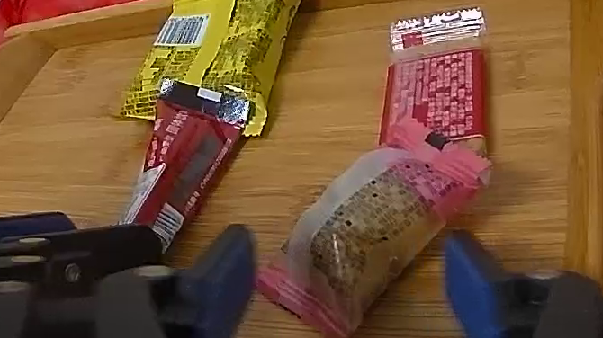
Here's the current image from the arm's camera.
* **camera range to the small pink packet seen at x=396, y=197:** 17.5 cm.
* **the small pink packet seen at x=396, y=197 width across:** 3.0 cm.
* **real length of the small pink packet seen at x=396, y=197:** 6.5 cm.
